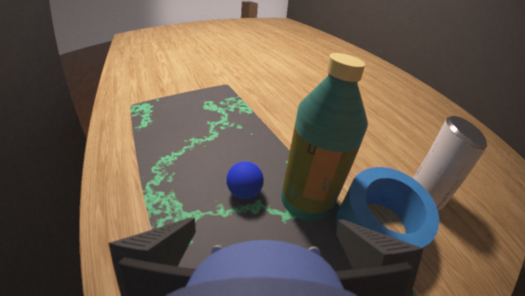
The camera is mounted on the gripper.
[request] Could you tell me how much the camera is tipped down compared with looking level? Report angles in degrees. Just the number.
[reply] 40
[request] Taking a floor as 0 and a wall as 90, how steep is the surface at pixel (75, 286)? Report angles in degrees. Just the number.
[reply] 90
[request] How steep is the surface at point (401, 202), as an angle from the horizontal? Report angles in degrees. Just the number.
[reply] 90
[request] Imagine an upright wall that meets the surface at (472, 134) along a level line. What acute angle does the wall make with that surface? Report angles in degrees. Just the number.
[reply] 90
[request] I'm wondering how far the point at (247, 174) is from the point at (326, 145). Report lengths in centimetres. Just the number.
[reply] 10
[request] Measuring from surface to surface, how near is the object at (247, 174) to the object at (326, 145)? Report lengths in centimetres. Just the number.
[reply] 2
